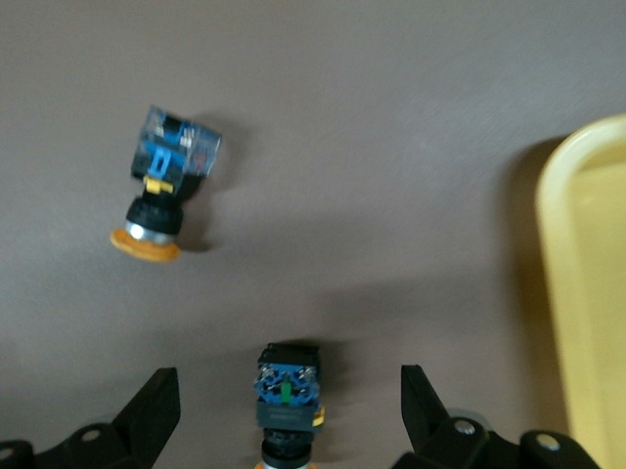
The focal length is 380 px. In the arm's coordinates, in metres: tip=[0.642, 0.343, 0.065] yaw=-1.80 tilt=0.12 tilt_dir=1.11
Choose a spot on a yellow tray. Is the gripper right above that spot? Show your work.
Yellow tray: pixel (581, 192)
Going straight down, the gripper lands at: (309, 324)
Gap right in the picture: about 0.151 m
Gap up in the picture: about 0.077 m
Picture right, in the arm's axes = (cos(yaw), sin(yaw)) = (cos(-1.80), sin(-1.80)) = (-0.227, -0.974)
Picture up, in the arm's axes = (-sin(yaw), cos(yaw)) = (0.974, -0.227)
Move = gap right * picture right + gap up * picture up = 0.151 * (-0.227, -0.974) + 0.077 * (0.974, -0.227) = (0.041, -0.165) m
Goal = tip + move = (0.642, 0.343) + (0.041, -0.165) = (0.683, 0.178) m
Length of the move = sqrt(0.041^2 + (-0.165)^2) = 0.170 m
Lined up (within 0.02 m)? 0.170 >= 0.02, so no
